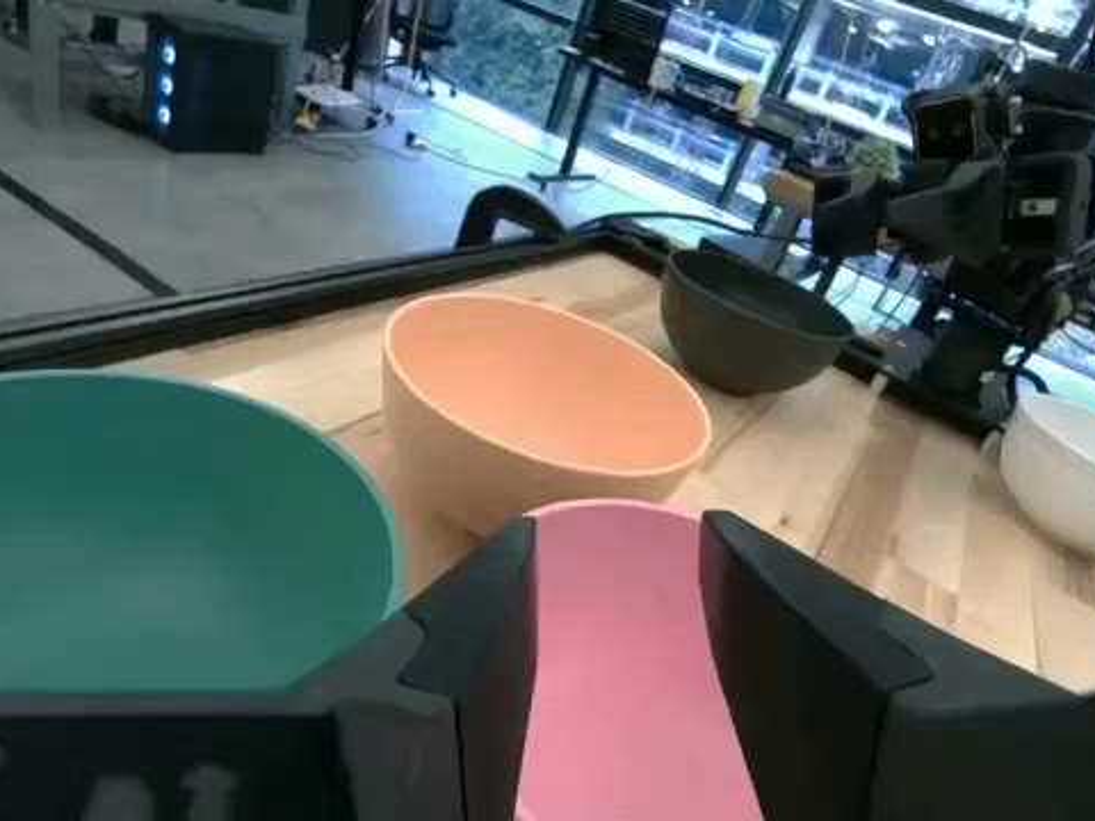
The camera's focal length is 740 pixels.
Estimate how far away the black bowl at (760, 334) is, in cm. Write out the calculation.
Actual size: about 12.9 cm
Edges: (661, 294), (824, 366)
Size in the image = sqrt((824 - 661)^2 + (366 - 294)^2) = 178 px
Distance = focal length * actual size / size in the image = 740 * 12.9 / 178 = 53.6 cm
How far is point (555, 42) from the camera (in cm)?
477.4
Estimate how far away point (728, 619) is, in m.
0.092
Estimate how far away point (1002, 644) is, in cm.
39.4
